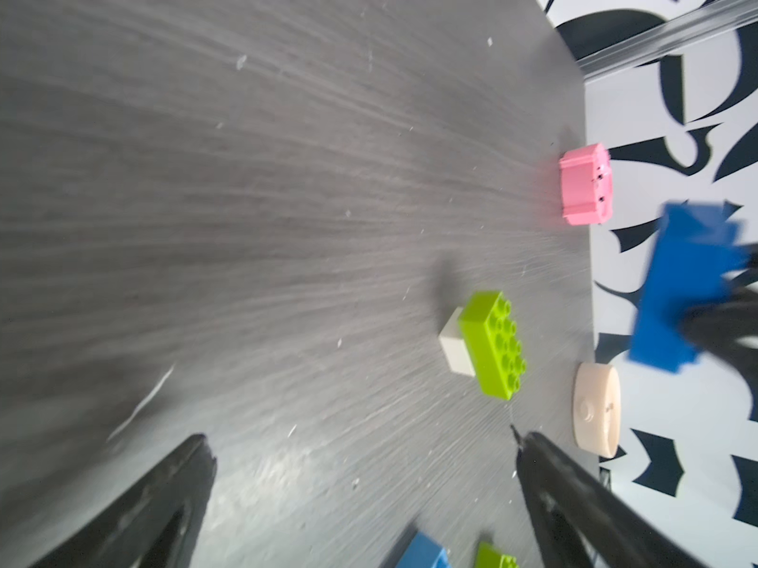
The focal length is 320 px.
- How far ahead of the fingertips is the green brick near <488, 326>, measured along the gripper's pointing direction?
- roughly 9.3 centimetres
- Relative to my fingertips, how far to the side is the green brick near <488, 326>?
- right 7.7 centimetres
